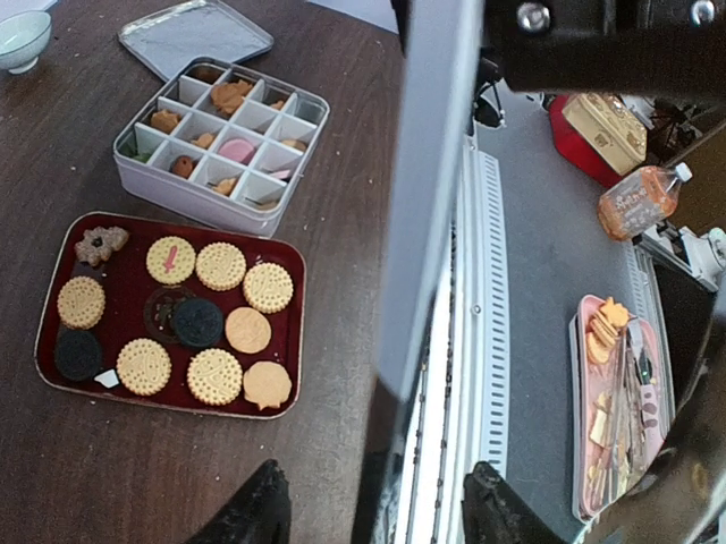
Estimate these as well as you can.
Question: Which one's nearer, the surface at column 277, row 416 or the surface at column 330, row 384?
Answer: the surface at column 277, row 416

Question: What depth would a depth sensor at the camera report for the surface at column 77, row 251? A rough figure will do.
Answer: around 28 cm

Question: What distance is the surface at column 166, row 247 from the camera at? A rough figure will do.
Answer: around 32 cm

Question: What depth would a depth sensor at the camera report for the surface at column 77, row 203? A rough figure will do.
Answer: around 31 cm

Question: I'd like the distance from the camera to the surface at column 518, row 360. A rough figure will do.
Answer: around 44 cm

